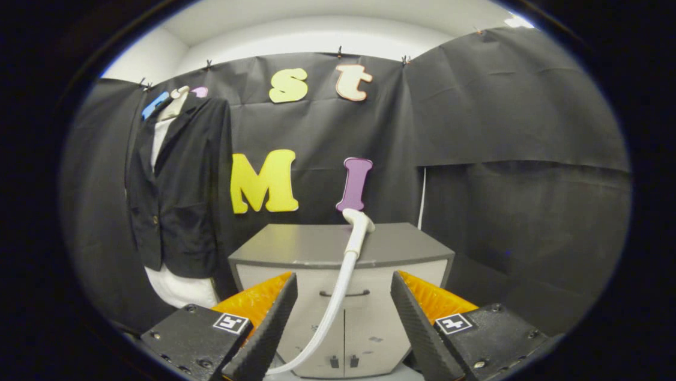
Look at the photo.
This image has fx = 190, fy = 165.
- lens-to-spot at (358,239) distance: 42 centimetres
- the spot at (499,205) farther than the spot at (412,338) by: 37 centimetres
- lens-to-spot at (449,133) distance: 64 centimetres
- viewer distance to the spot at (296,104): 84 centimetres
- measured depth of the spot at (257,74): 82 centimetres
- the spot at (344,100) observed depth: 85 centimetres
